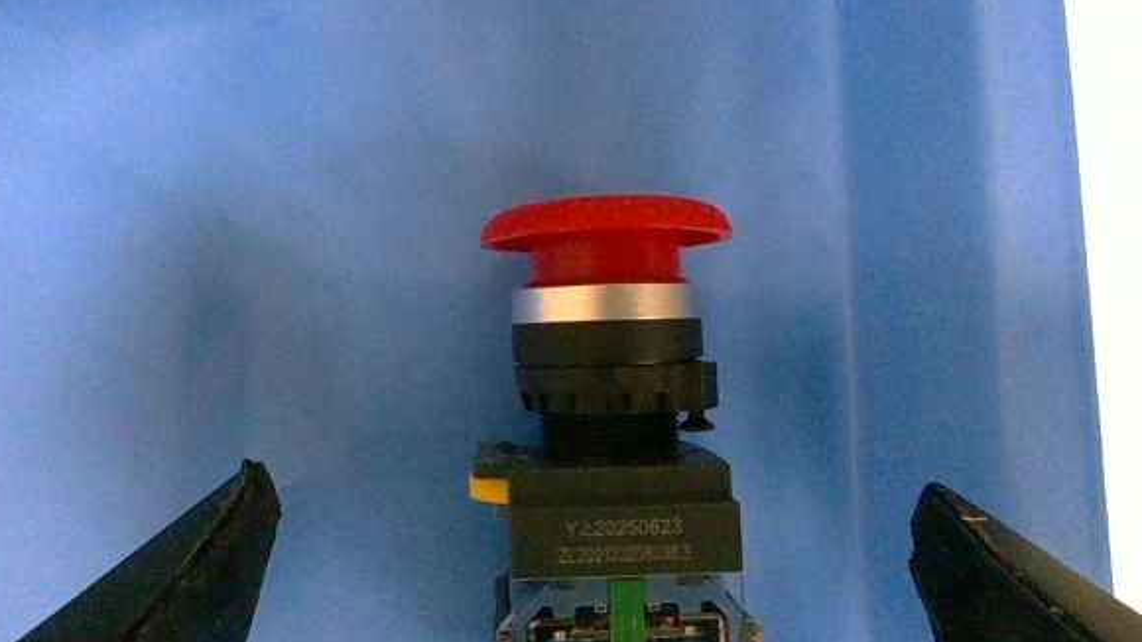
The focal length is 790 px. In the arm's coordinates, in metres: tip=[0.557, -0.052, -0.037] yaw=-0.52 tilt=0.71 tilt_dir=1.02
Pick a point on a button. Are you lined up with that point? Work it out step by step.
Button: at (607, 477)
Going straight down, the gripper lands at: (575, 475)
Gap right in the picture ~ 0.005 m
Gap up in the picture ~ -0.001 m
Picture right, in the arm's axes = (cos(yaw), sin(yaw)) = (cos(-0.52), sin(-0.52)) = (0.868, -0.497)
Picture up, in the arm's axes = (-sin(yaw), cos(yaw)) = (0.497, 0.868)
Move = gap right * picture right + gap up * picture up = 0.005 * (0.868, -0.497) + (-0.001) * (0.497, 0.868) = (0.004, -0.003) m
Goal = tip + move = (0.557, -0.052) + (0.004, -0.003) = (0.561, -0.055) m
Length of the move = sqrt(0.004**2 + (-0.003)**2) = 0.005 m
Lined up (within 0.02 m)? 0.005 < 0.02, so yes
